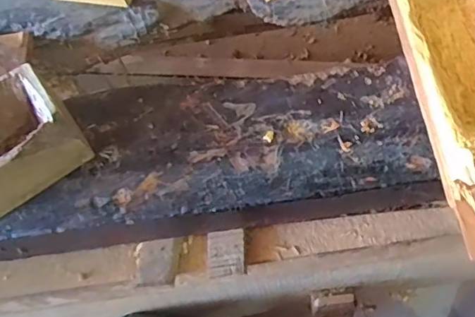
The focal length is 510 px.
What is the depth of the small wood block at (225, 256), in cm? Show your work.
Edges: (225, 230), (225, 276)
Actual span ≈ 4.3 cm
Apparent span = 276 - 230 = 46 px
Depth = focal length × actual span / apparent span = 510 × 4.3 / 46 = 47.7 cm
